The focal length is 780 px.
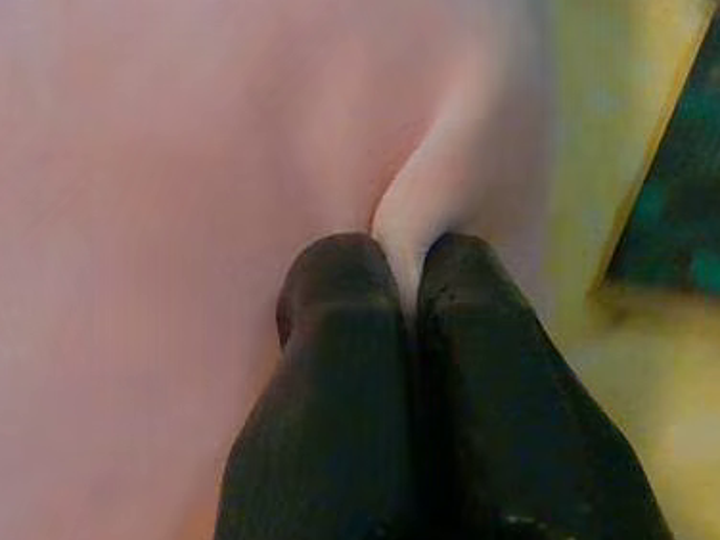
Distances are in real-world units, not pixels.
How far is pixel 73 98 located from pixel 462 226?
2.42 inches

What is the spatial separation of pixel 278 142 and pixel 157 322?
0.100 feet

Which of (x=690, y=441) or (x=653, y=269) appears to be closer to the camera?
(x=690, y=441)

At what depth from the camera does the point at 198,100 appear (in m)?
0.11

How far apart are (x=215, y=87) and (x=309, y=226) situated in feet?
0.09

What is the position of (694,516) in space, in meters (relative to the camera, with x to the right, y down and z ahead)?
(0.059, 0.044, 0.142)

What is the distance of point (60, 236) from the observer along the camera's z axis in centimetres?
10.4

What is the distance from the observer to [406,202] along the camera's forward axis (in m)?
0.10

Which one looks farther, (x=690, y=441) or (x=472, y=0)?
(x=690, y=441)

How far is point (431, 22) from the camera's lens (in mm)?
116

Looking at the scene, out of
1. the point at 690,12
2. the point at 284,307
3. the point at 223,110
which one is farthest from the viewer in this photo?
the point at 690,12

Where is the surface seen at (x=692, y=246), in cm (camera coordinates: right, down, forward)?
(7.8, -0.6, 18.2)

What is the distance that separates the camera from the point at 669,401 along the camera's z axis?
15.8 cm

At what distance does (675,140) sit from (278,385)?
17.3 cm

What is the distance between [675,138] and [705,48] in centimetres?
4.4

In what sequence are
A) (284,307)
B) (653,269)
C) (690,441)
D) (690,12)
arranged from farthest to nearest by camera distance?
(690,12) > (653,269) > (690,441) > (284,307)

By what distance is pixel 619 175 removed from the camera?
20.5 centimetres

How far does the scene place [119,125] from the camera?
111 mm

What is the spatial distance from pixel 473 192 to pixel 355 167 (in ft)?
0.06

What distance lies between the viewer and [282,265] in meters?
0.10

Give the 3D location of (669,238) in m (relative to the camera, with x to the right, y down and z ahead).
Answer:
(0.074, -0.008, 0.185)

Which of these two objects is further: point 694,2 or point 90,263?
point 694,2

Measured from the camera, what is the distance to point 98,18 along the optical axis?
0.12 meters
